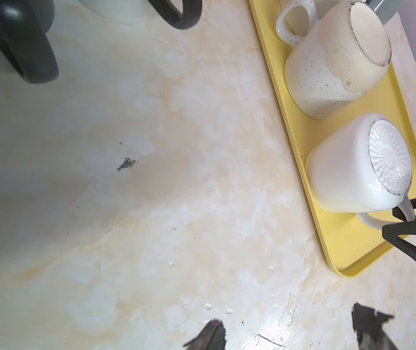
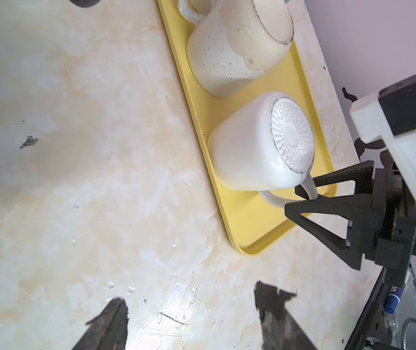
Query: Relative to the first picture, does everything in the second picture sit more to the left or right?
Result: left
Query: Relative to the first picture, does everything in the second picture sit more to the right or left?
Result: left
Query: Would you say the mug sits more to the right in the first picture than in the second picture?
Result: yes
